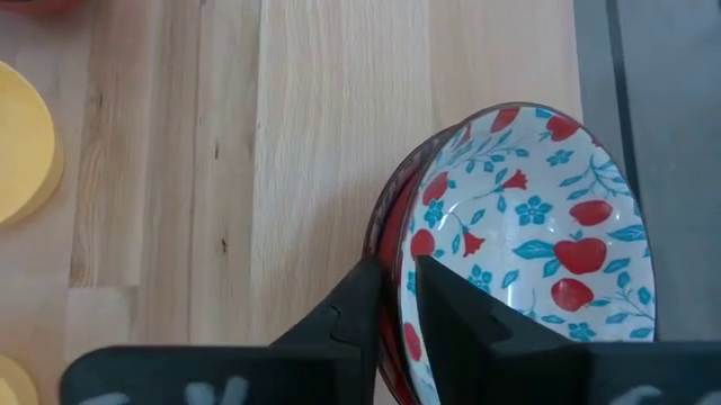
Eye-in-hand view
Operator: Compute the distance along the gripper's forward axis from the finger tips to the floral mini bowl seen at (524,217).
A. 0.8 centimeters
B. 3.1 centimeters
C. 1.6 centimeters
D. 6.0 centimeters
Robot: D. 6.0 centimeters
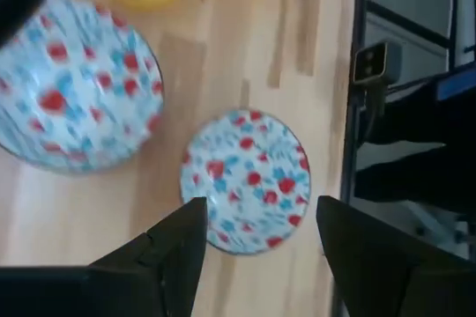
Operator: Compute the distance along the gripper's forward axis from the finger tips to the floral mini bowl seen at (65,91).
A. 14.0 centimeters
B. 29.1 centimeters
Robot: A. 14.0 centimeters
